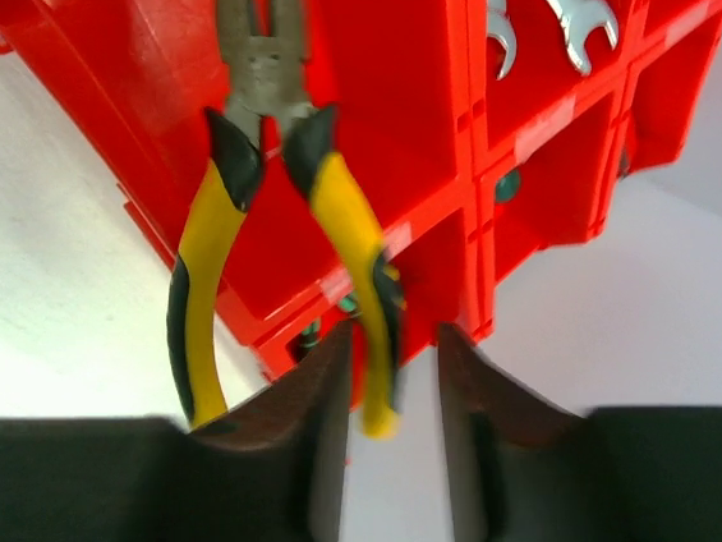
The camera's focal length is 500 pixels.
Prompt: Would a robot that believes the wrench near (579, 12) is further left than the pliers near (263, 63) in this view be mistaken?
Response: yes

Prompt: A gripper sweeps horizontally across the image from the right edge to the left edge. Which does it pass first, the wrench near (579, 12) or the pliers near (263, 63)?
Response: the wrench

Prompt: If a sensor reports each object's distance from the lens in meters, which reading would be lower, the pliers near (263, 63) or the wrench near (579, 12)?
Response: the pliers

